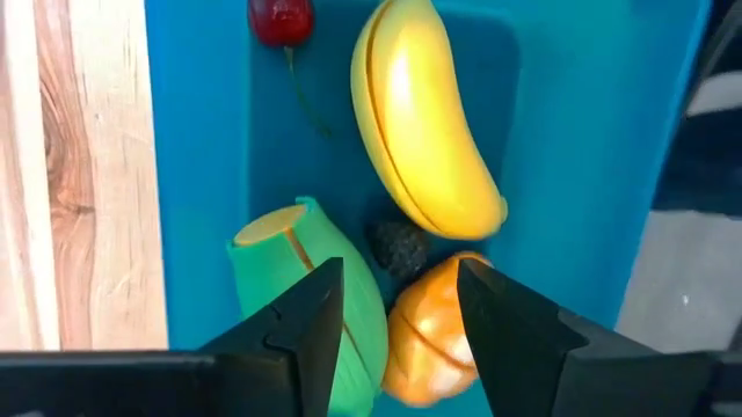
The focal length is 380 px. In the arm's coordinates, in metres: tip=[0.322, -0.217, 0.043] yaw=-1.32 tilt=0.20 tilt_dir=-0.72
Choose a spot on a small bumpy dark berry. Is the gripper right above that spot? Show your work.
Small bumpy dark berry: pixel (398, 239)
Where the gripper would land: (379, 230)
Gap right in the image ~ 0.008 m
Gap up in the image ~ -0.003 m
Image right, in the arm's axes = (cos(yaw), sin(yaw)) = (cos(-1.32), sin(-1.32)) = (0.248, -0.969)
Image up, in the arm's axes = (-sin(yaw), cos(yaw)) = (0.969, 0.248)
Move = gap right * image right + gap up * image up = 0.008 * (0.248, -0.969) + (-0.003) * (0.969, 0.248) = (-0.001, -0.008) m
Goal = tip + move = (0.322, -0.217) + (-0.001, -0.008) = (0.321, -0.225) m
Length of the move = sqrt((-0.001)**2 + (-0.008)**2) = 0.008 m
Lined up (within 0.02 m)? 0.008 < 0.02, so yes
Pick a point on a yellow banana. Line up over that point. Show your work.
Yellow banana: pixel (421, 148)
Where the gripper would land: (379, 230)
Gap right in the image ~ 0.009 m
Gap up in the image ~ 0.036 m
Image right, in the arm's axes = (cos(yaw), sin(yaw)) = (cos(-1.32), sin(-1.32)) = (0.248, -0.969)
Image up, in the arm's axes = (-sin(yaw), cos(yaw)) = (0.969, 0.248)
Move = gap right * image right + gap up * image up = 0.009 * (0.248, -0.969) + 0.036 * (0.969, 0.248) = (0.037, 0.000) m
Goal = tip + move = (0.322, -0.217) + (0.037, 0.000) = (0.359, -0.217) m
Length of the move = sqrt(0.037**2 + 0.000**2) = 0.037 m
Lined up before moving (within 0.02 m)? 0.037 >= 0.02, so no
